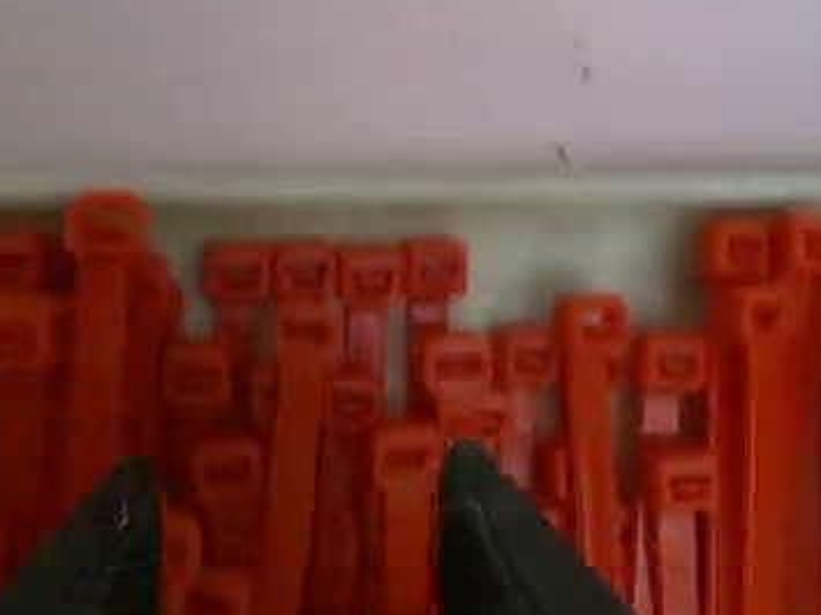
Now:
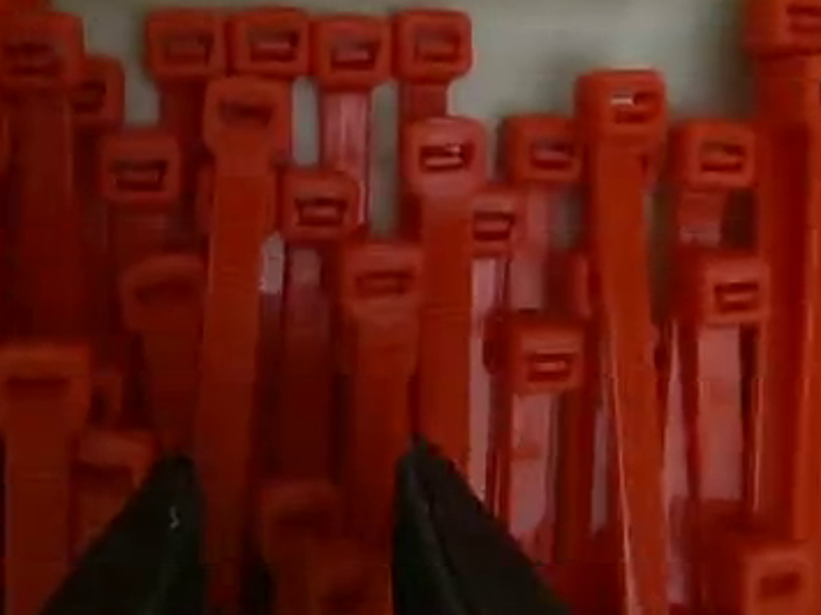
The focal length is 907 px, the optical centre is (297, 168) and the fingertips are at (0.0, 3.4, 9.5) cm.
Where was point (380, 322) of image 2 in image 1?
[403, 492]
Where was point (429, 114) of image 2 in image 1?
[436, 329]
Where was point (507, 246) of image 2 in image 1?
[497, 438]
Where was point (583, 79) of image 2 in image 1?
[559, 300]
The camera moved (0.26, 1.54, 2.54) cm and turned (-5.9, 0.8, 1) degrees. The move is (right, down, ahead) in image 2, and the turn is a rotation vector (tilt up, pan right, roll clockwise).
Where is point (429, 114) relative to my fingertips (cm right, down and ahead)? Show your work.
In image 1: (436, 329)
Lens distortion: small
Corrected for the turn = (436, 329) rotated by (5.9, -0.8, -1) degrees = (423, 232)
Shift in y = 232 - 114 = 118 px
Pixels from centre = 232 - 168 = 64 px
Depth = (focal length * move down - pixels from centre * move ahead) / shift = (907 * 1.54 - 64 * 2.54) / 118 = (1396.78 - 162.56) / 118 = 1234.22 / 118 = 10.5 cm
Right of the camera = (x - centre x) * depth / focal length = (429 - 297) * 10.5 / 907 = 1.5 cm
Down from the camera = (y - centre y) * depth / focal length = (114 - 168) * 10.5 / 907 = -0.6 cm
From the fingertips = (right, down, depth) - fingertips = (1.5, -0.6, 10.5) - (0.0, 3.4, 9.5) = (1.5, -4.0, 1.0) cm
Between the fingers? no
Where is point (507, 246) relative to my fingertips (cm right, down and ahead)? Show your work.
In image 1: (497, 438)
Lens distortion: small
Corrected for the turn = (497, 438) rotated by (5.9, -0.8, -1) degrees = (483, 335)
Shift in y = 335 - 246 = 89 px
Pixels from centre = 335 - 168 = 167 px
Depth = (focal length * move down - pixels from centre * move ahead) / shift = (907 * 1.54 - 167 * 2.54) / 89 = (1396.78 - 424.18) / 89 = 972.6 / 89 = 10.9 cm
Right of the camera = (x - centre x) * depth / focal length = (507 - 297) * 10.9 / 907 = 2.5 cm
Down from the camera = (y - centre y) * depth / focal length = (246 - 168) * 10.9 / 907 = 0.9 cm
From the fingertips = (right, down, depth) - fingertips = (2.5, 0.9, 10.9) - (0.0, 3.4, 9.5) = (2.5, -2.5, 1.4) cm
Between the fingers? no
